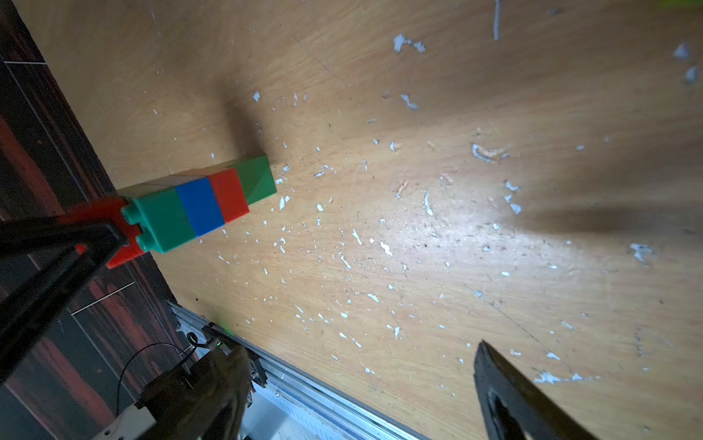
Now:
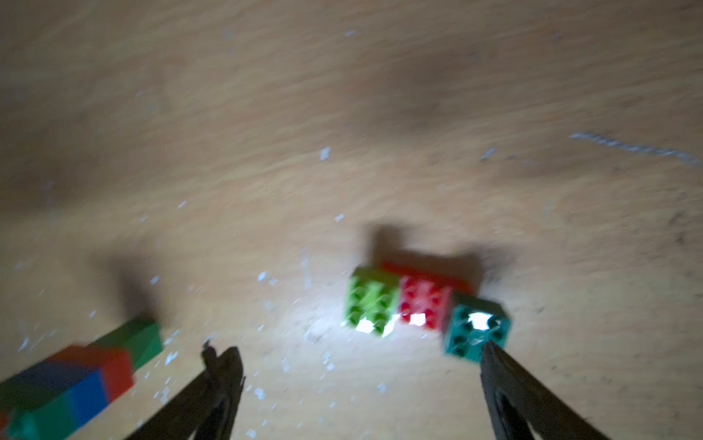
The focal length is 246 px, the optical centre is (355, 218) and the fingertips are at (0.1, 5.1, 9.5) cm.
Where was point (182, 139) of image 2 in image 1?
out of view
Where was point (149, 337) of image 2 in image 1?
[260, 170]
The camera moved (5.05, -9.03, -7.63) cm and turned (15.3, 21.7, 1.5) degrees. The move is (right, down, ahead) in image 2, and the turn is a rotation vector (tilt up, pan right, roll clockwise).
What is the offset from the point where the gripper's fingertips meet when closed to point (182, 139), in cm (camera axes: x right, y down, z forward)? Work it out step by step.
In image 1: out of view, so can't triangulate
Depth by eye ≈ 20.1 cm
Right of the camera ≈ -14.2 cm
Down from the camera ≈ -6.0 cm
Offset = (right, down, depth) - fingertips = (-14.2, -6.0, 20.1) - (0.1, 5.1, 9.5) = (-14.3, -11.1, 10.6) cm
Between the fingers? no
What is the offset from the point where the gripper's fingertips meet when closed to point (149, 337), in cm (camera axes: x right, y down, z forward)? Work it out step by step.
In image 1: (260, 170)
Lens distortion: small, but non-square pixels can throw off triangulation
Depth by eye ≈ 23.3 cm
Right of the camera ≈ -19.6 cm
Down from the camera ≈ 10.6 cm
Offset = (right, down, depth) - fingertips = (-19.6, 10.6, 23.3) - (0.1, 5.1, 9.5) = (-19.7, 5.5, 13.8) cm
Between the fingers? no
